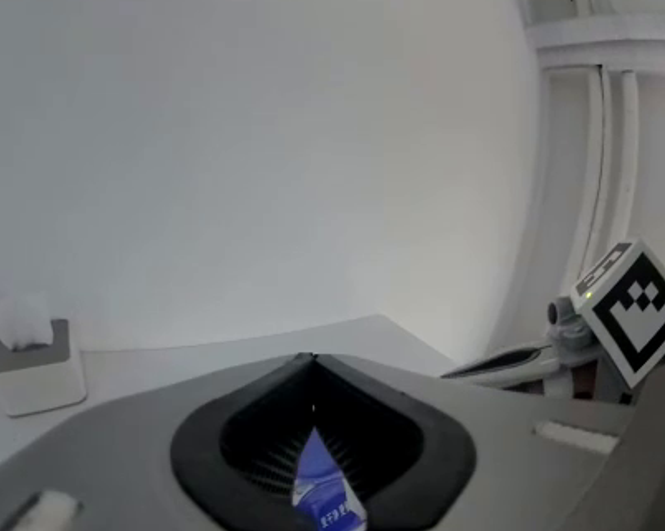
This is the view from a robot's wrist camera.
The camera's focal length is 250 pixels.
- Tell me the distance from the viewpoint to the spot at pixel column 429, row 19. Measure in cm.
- It's about 44.9 cm away.
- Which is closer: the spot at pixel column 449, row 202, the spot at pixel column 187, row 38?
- The spot at pixel column 187, row 38 is in front.
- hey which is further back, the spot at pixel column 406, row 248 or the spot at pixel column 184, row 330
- the spot at pixel column 406, row 248
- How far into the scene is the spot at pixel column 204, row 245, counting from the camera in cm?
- That's 36.8 cm.
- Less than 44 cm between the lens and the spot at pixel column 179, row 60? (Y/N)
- Y
